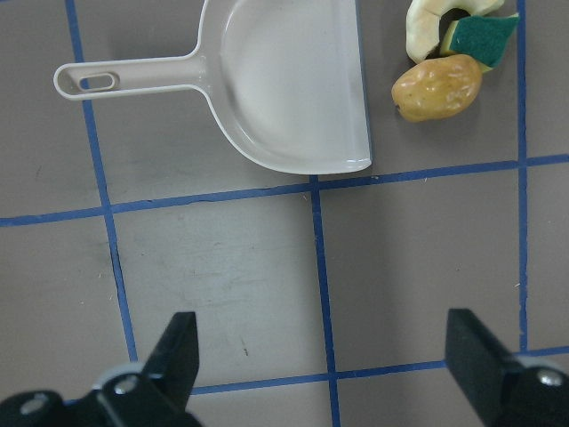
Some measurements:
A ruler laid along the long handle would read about 13.1 centimetres.
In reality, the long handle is 3.0 centimetres wide.
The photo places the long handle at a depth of 37.9 centimetres.
